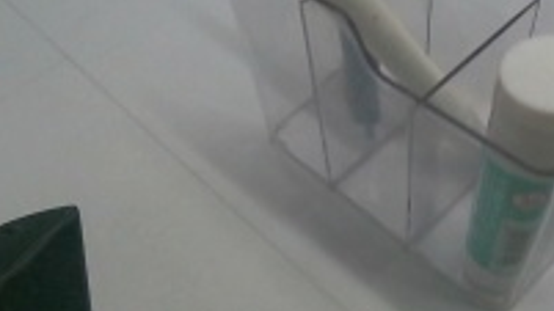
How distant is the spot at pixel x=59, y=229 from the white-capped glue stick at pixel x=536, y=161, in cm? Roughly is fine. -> Around 11 cm.
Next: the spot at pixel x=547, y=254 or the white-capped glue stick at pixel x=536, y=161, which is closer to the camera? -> The white-capped glue stick at pixel x=536, y=161 is in front.
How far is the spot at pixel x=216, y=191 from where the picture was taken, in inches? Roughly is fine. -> Roughly 10 in.
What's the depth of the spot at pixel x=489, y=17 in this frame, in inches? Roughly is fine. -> Roughly 8 in from the viewpoint.
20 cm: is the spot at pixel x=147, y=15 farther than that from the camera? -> yes
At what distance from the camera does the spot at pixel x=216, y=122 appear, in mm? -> Depth: 281 mm.
